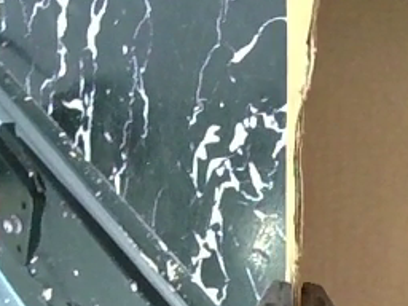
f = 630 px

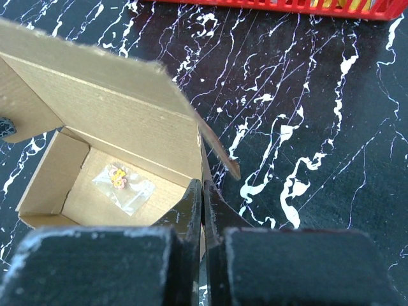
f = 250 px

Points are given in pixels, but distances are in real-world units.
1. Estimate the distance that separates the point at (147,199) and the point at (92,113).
About 11.2 centimeters
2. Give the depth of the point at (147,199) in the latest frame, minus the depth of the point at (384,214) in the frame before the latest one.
10.5 centimeters
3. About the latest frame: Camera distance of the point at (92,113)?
About 20.1 centimeters
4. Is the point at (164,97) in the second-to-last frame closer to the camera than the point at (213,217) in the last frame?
No
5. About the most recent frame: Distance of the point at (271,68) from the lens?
About 29.9 centimeters
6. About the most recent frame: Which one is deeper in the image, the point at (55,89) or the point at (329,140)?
The point at (329,140)
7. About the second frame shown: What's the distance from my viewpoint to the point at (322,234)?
About 3.4 centimeters
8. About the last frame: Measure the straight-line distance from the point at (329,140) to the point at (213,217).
About 21.3 centimeters
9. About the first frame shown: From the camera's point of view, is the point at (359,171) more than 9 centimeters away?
Yes
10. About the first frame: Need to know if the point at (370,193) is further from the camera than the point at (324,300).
Yes
